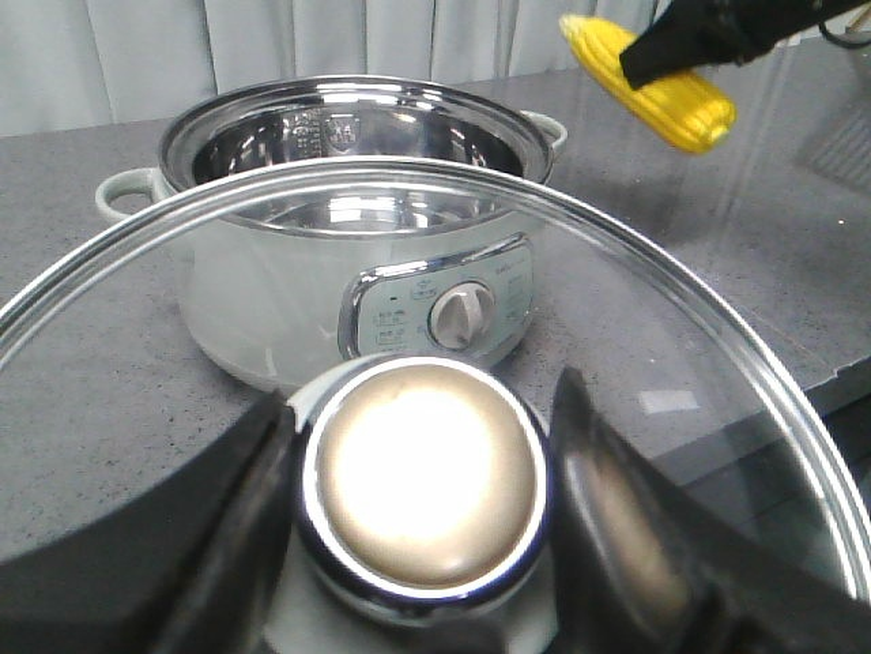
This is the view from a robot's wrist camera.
(1) When a scanner sweeps this picture from top to bottom, does it reach the corn at 682,105 earlier than the knob at 460,316?
Solution: Yes
(2) When passing the knob at 460,316 over to the corn at 682,105, does the object travel rightward in the photo?
Solution: Yes
(3) Suppose a bug flipped the camera feed horizontally. Would the corn at 682,105 then show up to the left or right of the lid at 113,395?
Solution: Left
(4) With the photo rotated by one half turn, is the knob at 460,316 to the right or left of the lid at 113,395?
Solution: Left
